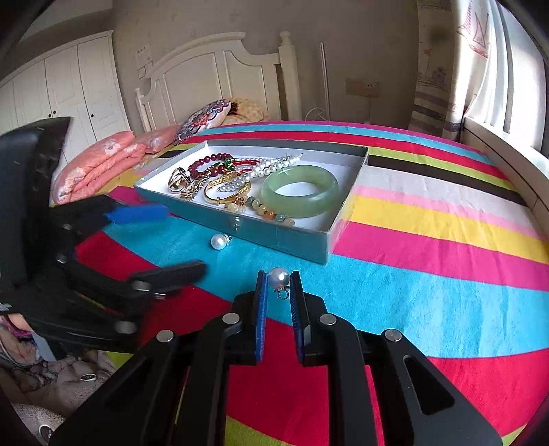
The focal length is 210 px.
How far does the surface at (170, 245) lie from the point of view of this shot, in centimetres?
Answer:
approx. 19.6 centimetres
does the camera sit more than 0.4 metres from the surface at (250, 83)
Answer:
yep
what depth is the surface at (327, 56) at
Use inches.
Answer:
approx. 32.1 inches
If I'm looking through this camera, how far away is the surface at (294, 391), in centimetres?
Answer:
approx. 8.9 centimetres
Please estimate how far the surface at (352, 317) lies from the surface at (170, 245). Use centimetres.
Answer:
approx. 17.7 centimetres
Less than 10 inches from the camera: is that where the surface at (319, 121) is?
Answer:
nope
